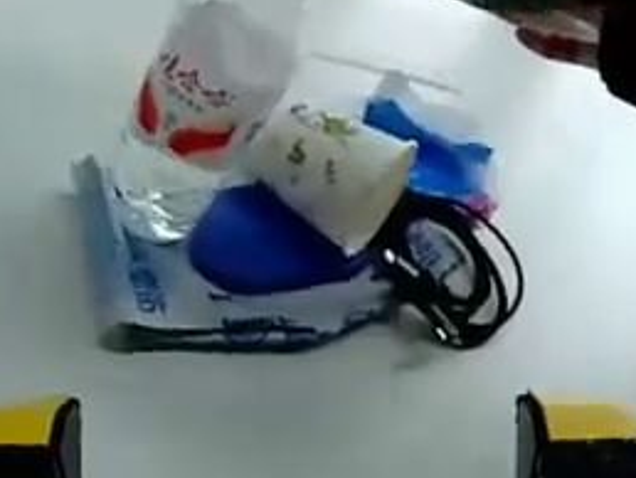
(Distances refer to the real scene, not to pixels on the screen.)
| measured distance point (x=139, y=444) to point (x=425, y=156) | 30.6 cm |
| sensor-to-point (x=425, y=156) distance | 40.4 cm |
| point (x=375, y=13)–point (x=528, y=25) distance | 60.4 cm |
| camera depth of point (x=469, y=348) | 29.9 cm |
| point (x=139, y=444) camera range | 18.4 cm |
